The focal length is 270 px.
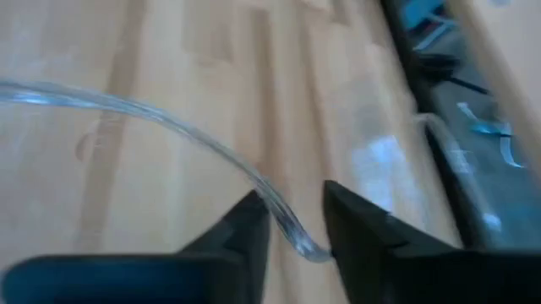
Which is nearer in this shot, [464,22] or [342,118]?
[342,118]

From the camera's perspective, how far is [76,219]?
0.14 metres

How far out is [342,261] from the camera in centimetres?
8.5

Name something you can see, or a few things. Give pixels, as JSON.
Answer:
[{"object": "clear cord", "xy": [135, 114]}]

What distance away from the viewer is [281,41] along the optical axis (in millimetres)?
267

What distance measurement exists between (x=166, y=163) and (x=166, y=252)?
0.179ft

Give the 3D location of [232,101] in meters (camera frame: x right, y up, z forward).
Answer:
(-0.030, 0.039, 0.215)

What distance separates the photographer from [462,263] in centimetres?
4.0

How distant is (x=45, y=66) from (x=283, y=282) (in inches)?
7.89

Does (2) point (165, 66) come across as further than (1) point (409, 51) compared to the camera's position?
No

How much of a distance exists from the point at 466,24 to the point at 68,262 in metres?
0.47

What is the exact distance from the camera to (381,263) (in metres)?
0.06

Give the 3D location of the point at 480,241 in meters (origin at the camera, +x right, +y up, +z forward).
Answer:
(0.185, -0.079, 0.237)

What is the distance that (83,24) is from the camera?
0.19 meters

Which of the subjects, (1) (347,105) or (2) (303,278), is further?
(1) (347,105)

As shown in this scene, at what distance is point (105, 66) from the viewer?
0.18m

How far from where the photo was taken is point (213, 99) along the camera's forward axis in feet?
0.69

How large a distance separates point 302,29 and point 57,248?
10.82 inches
